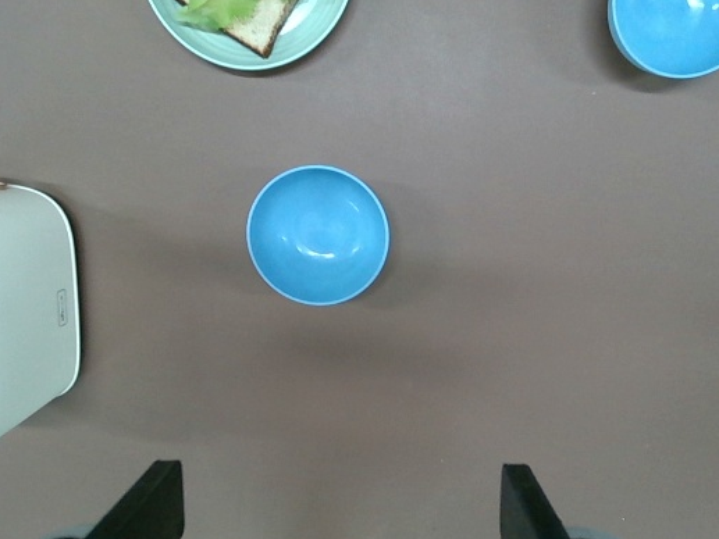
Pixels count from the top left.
Imagine arms parked at each side of the frame. Which arm, left or right, would need to stretch less to reach the white toaster?
Left
Suppose the white toaster stays put and the gripper edges right from the camera's view. Does the gap between them shrink?
No
